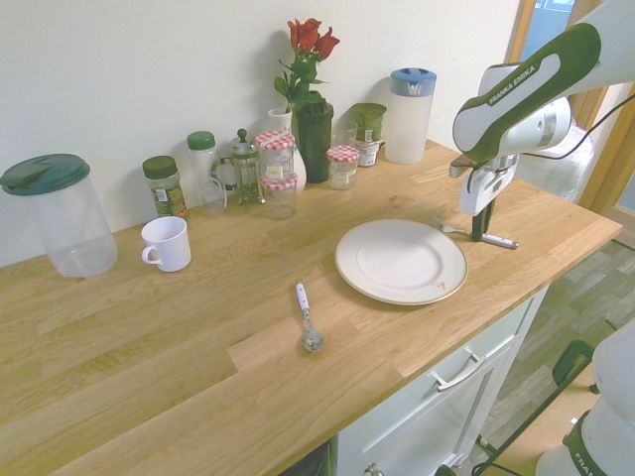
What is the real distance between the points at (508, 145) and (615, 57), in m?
0.188
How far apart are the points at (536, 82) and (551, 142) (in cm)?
16.6
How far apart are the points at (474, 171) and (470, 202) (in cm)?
5.9
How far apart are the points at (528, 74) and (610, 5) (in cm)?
9.9
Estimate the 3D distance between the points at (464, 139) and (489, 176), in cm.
15.0
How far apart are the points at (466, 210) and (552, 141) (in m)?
0.181
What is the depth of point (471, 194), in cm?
72.1
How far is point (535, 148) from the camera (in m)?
0.624
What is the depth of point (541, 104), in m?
0.501
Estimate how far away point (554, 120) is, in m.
0.596
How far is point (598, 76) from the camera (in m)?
0.443
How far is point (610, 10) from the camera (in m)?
0.420
